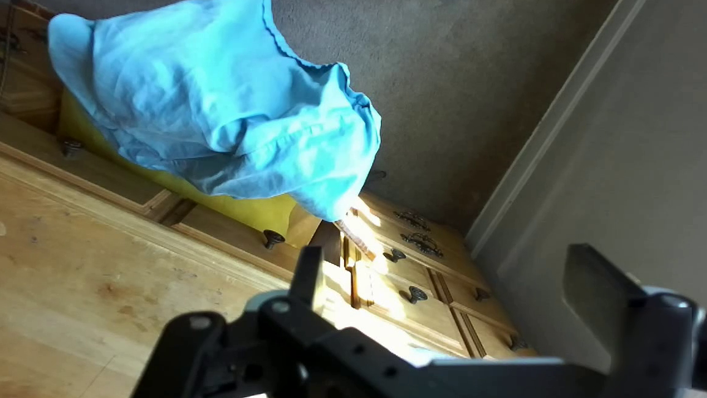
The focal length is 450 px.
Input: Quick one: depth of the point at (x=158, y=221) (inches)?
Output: 20.2
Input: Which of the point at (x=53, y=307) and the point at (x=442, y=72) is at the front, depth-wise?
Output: point at (x=53, y=307)
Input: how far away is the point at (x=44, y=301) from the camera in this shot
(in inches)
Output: 20.2
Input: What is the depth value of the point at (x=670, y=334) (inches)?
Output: 3.8
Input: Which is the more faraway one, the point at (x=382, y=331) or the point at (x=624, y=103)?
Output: point at (x=624, y=103)
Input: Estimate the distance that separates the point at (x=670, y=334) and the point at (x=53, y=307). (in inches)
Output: 23.4
